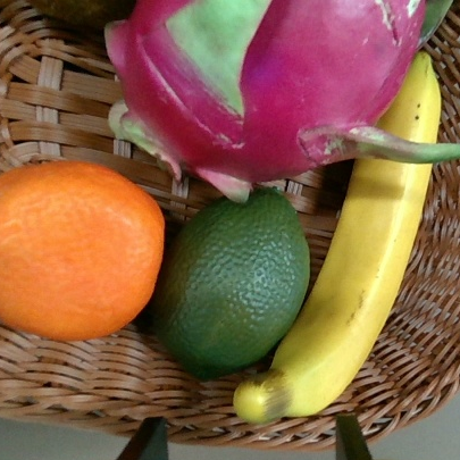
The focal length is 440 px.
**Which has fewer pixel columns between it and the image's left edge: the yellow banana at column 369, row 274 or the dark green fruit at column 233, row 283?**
The dark green fruit

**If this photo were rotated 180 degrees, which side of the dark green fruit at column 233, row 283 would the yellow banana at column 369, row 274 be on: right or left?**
Left

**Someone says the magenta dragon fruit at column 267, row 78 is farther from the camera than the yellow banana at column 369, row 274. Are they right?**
No

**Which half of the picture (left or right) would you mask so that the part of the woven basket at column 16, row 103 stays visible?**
Right

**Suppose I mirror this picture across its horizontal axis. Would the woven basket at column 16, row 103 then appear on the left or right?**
Left

